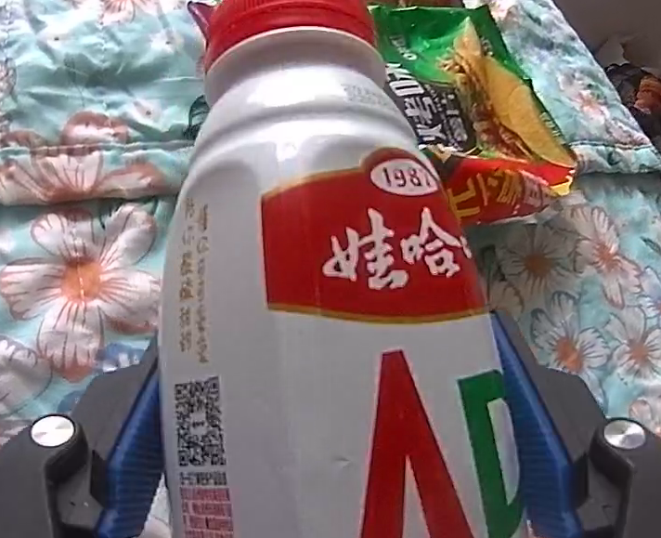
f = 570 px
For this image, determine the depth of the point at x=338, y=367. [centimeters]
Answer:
8.4 cm
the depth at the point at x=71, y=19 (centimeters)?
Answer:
24.8 cm
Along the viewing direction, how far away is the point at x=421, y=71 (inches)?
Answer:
11.7 in
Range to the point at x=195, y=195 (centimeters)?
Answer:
10.1 cm
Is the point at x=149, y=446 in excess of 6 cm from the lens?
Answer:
yep
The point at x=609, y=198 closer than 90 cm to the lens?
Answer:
yep
